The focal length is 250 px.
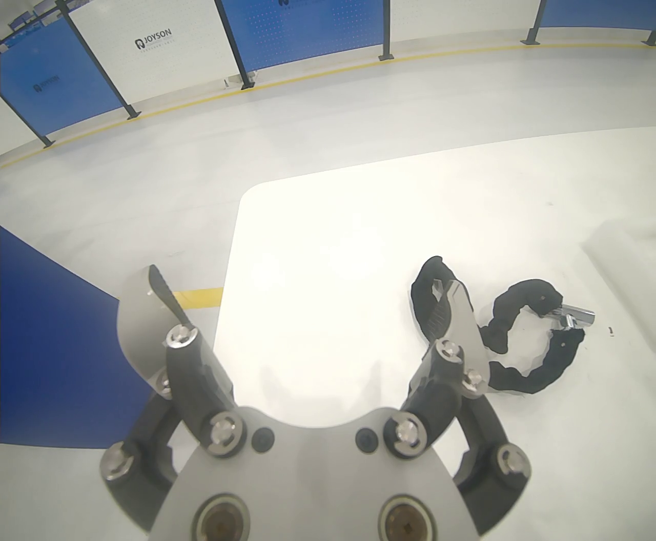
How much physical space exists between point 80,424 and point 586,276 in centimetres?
110.2

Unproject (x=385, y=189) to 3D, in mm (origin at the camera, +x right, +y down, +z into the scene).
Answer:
(121, -146, 440)

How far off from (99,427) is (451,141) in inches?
81.28

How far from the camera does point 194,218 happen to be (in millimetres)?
1402

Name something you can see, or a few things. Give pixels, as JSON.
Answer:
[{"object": "chain lock", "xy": [551, 369]}]

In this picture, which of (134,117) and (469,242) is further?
(134,117)

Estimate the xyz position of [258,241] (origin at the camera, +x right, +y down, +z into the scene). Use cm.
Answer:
(-10.4, -5.0, 42.2)

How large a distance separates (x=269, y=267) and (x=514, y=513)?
38.5 cm

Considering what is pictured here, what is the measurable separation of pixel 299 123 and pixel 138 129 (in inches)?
70.25

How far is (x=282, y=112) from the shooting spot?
2.007 m

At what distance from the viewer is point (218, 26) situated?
208.8cm

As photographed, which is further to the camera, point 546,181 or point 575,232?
point 546,181

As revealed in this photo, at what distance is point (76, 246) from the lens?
1465mm

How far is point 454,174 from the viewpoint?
432 mm

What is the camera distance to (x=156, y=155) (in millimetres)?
1952

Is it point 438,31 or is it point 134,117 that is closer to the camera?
point 438,31

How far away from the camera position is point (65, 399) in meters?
0.554

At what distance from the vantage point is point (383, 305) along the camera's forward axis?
12.58 inches
